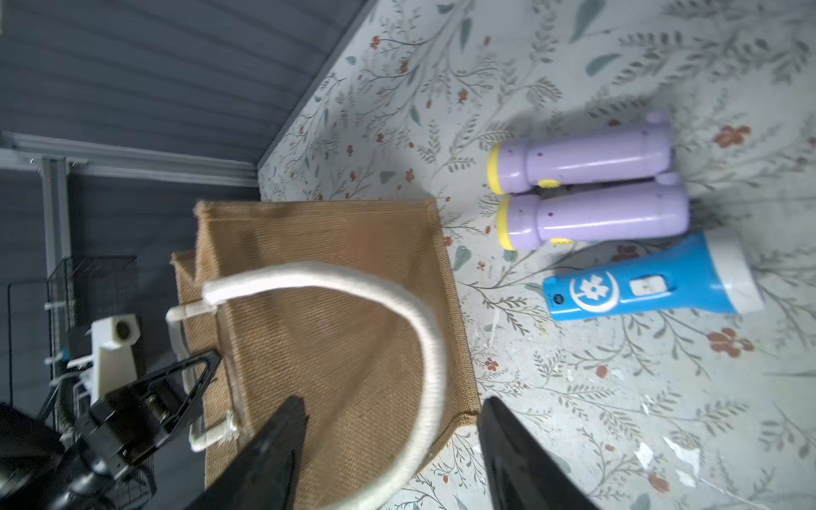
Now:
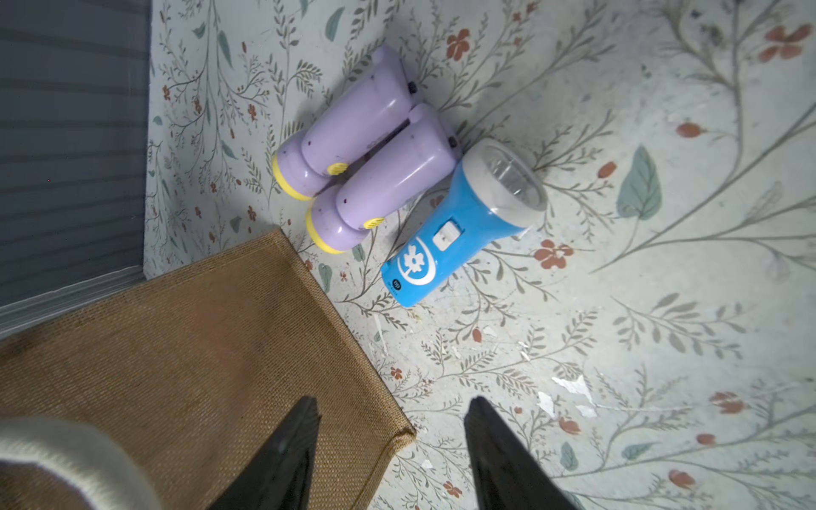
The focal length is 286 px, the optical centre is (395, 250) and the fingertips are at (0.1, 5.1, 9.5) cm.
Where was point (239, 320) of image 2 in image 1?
[396, 261]
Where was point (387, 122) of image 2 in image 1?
[631, 170]
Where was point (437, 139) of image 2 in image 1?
[685, 208]
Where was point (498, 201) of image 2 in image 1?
[736, 283]
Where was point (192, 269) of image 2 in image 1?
[374, 205]
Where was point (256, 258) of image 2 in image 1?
[411, 217]
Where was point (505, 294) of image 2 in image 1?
[655, 352]
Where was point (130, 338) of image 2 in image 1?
[333, 239]
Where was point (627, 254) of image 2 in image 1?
[812, 375]
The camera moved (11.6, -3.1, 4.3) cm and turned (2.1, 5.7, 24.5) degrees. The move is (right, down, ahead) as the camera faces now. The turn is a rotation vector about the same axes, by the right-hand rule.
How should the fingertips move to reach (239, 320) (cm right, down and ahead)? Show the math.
Same point in image 1: (396, 261)
Lens distortion: small
Without the rotation = (396, 261) rotated by (-2.1, -5.7, -24.5) degrees = (375, 276)
Parallax in x = 375 - 239 = 136 px
Pixels from centre = 375 - 395 = -20 px
Depth = (focal length · move right - pixels from centre · move ahead) / parallax = (286 · 11.6 - (-20) · 4.3) / 136 = (3317.6 - (-86)) / 136 = 3403.6 / 136 = 25.0 cm
Right of the camera ≈ -13.6 cm
Down from the camera ≈ 5.7 cm
Offset = (right, down, depth) - fingertips = (-13.6, 5.7, 25.0) - (0.1, 5.1, 9.5) = (-13.7, 0.6, 15.5) cm
If I closed now, would that point be between the fingertips? no
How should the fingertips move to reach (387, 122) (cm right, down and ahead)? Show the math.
Same point in image 1: (631, 170)
Lens distortion: small
Without the rotation = (631, 170) rotated by (-2.1, -5.7, -24.5) degrees = (538, 108)
Parallax in x = 538 - 387 = 151 px
Pixels from centre = 538 - 395 = 143 px
Depth = (focal length · move right - pixels from centre · move ahead) / parallax = (286 · 11.6 - 143 · 4.3) / 151 = (3317.6 - 614.9) / 151 = 2702.7 / 151 = 17.9 cm
Right of the camera ≈ -0.5 cm
Down from the camera ≈ -7.5 cm
Offset = (right, down, depth) - fingertips = (-0.5, -7.5, 17.9) - (0.1, 5.1, 9.5) = (-0.6, -12.6, 8.4) cm
If I closed now, would that point be between the fingertips? no
